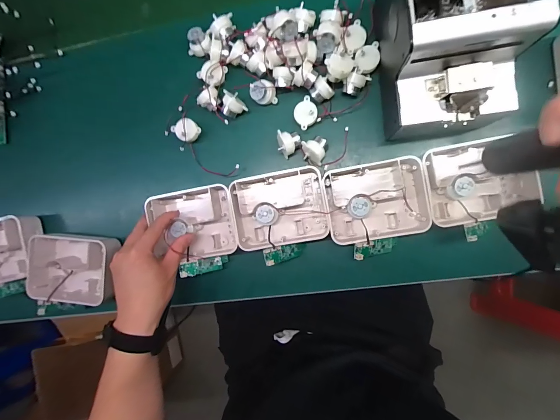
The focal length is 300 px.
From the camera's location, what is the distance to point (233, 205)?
1.373ft

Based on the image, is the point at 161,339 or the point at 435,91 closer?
the point at 435,91

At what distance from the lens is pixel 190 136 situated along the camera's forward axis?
0.432m

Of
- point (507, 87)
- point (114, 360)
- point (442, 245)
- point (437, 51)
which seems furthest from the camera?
point (442, 245)

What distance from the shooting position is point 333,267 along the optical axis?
1.614 feet

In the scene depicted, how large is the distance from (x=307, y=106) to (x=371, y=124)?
9.6 centimetres

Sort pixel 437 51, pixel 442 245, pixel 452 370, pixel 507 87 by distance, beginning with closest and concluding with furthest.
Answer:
pixel 437 51
pixel 507 87
pixel 442 245
pixel 452 370

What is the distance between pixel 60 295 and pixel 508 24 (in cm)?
65.5

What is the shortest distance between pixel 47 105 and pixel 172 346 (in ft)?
2.993

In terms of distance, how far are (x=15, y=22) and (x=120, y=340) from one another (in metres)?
0.513

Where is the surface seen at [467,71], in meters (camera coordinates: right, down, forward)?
(0.196, -0.145, 0.313)

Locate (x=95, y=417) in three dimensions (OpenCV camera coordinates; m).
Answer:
(-0.222, 0.249, 0.360)

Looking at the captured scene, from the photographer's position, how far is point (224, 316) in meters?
0.617

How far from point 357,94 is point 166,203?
32.6 centimetres

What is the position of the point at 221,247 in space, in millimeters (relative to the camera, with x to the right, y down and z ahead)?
(-87, 56, 446)

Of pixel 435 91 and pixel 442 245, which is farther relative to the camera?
pixel 442 245

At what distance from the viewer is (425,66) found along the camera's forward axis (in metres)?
0.333

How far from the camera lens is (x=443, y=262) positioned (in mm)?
456

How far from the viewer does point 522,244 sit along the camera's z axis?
252 millimetres

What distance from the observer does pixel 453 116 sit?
1.119 ft

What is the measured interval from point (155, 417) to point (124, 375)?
0.083 meters

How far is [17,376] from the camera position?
112.8 centimetres

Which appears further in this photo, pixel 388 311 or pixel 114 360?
pixel 388 311
